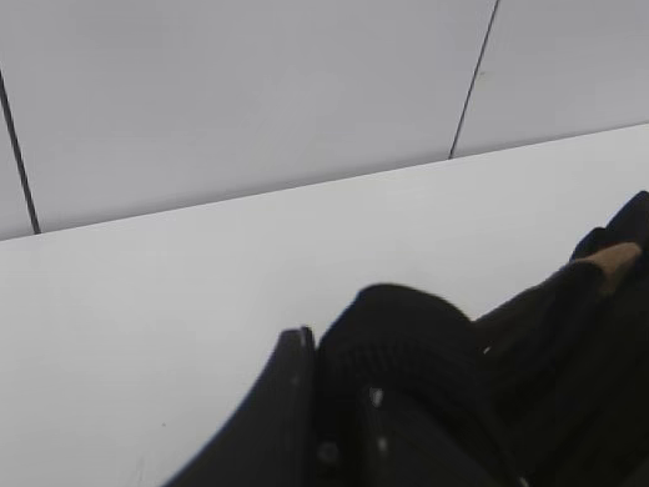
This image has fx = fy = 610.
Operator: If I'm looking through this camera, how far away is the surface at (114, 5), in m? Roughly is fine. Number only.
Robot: 0.40
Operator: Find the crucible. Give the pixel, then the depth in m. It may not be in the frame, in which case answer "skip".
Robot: skip
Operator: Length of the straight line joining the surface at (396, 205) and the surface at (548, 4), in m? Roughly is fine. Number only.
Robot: 0.22
